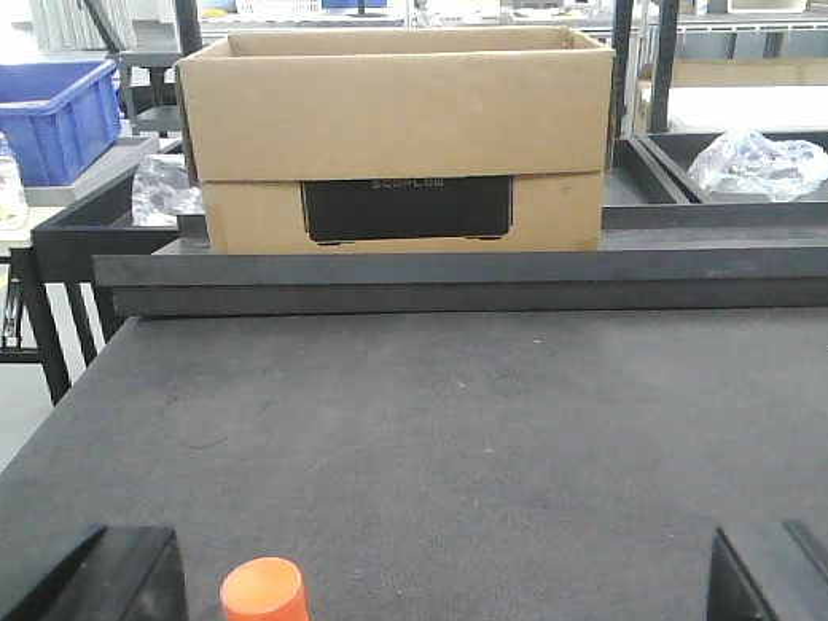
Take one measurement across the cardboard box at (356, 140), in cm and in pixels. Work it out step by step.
Real size ≈ 45.2 cm
Endpoints: (192, 142), (606, 138)
Size in pixels = √((606 − 192)² + (142 − 138)²) = 414 px
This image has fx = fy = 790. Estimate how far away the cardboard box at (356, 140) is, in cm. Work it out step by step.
Depth = focal length × real size / size in pixels = 790 × 45.2 / 414 = 86.3 cm
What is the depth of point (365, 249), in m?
0.923
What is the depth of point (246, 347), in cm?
87.5
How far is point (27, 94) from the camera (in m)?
1.738
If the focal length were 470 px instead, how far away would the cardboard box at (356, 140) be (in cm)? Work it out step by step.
Depth = focal length × real size / size in pixels = 470 × 45.2 / 414 = 51.3 cm
